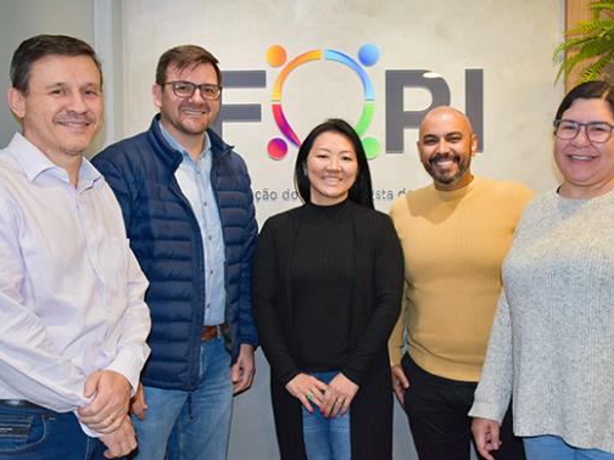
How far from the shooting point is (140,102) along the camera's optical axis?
3.37m

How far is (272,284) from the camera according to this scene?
240 centimetres

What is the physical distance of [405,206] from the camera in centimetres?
263

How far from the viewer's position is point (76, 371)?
163 centimetres

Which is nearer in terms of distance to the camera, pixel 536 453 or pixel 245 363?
pixel 536 453

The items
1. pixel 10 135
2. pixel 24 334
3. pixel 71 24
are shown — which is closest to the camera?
pixel 24 334

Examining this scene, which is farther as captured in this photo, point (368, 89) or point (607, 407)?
point (368, 89)

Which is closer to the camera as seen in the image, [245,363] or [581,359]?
[581,359]

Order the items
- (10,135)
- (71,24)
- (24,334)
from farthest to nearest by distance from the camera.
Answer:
(71,24) → (10,135) → (24,334)

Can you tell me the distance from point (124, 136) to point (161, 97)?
104cm

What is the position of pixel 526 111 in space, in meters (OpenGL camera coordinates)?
(1.13, 0.61, -3.25)

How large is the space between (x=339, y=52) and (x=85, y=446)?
7.45 ft

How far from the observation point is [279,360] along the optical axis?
234 centimetres

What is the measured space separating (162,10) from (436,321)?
212 cm

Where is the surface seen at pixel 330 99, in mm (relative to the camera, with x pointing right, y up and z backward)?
(123, 672, -3301)

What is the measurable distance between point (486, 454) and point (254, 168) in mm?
1864

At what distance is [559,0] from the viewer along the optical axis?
320 cm

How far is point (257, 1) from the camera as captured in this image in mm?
3294

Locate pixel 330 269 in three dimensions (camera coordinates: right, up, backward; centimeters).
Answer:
(9, -14, -235)

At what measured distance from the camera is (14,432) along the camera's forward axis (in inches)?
62.4

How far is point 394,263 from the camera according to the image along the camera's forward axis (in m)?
2.40

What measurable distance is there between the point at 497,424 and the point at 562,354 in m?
0.44

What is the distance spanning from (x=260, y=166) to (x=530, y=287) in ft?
6.12
